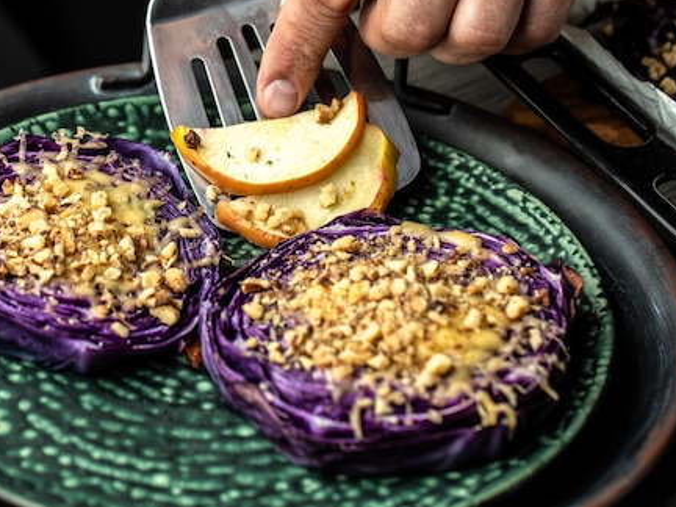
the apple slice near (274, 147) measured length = 67mm
